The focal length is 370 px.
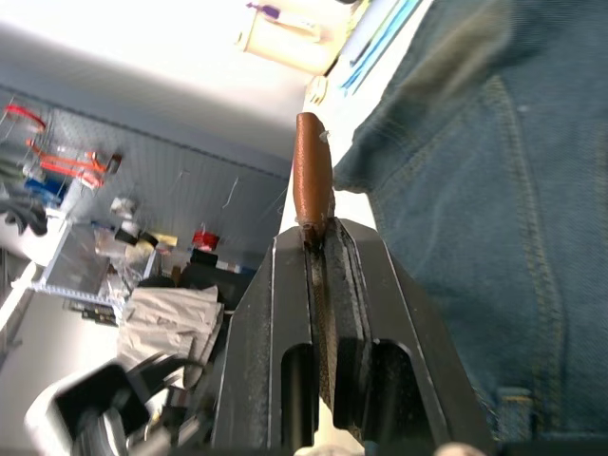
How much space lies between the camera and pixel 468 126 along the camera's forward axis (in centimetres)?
25.5

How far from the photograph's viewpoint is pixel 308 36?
2.302 feet

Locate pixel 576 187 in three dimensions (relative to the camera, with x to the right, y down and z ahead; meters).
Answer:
(0.126, -0.018, 0.171)

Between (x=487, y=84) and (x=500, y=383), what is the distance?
0.600 ft

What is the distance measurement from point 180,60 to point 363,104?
1.879ft

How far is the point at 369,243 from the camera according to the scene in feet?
0.253

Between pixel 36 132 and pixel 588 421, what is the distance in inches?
57.80

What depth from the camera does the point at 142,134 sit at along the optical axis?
3.638ft

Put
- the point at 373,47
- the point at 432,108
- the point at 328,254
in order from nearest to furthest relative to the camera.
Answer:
1. the point at 328,254
2. the point at 432,108
3. the point at 373,47

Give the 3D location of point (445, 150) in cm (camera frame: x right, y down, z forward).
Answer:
(10.3, -5.5, 27.2)

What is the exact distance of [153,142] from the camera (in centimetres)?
114.5

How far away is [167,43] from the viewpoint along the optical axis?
2.815 feet

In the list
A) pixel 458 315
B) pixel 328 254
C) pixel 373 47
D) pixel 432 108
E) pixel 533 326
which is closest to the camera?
pixel 328 254

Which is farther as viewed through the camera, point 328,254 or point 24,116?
point 24,116

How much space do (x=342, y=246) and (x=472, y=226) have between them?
18.3 centimetres

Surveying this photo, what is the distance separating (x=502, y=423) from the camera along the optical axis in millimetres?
156

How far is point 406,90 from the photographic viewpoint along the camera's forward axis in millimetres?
258

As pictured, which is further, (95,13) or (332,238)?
(95,13)

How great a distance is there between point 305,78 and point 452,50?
0.674 metres

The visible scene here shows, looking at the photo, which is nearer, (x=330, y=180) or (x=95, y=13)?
(x=330, y=180)

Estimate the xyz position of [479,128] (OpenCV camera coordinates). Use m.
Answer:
(0.117, -0.064, 0.246)

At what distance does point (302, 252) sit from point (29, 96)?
50.42 inches

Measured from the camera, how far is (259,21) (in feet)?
2.192
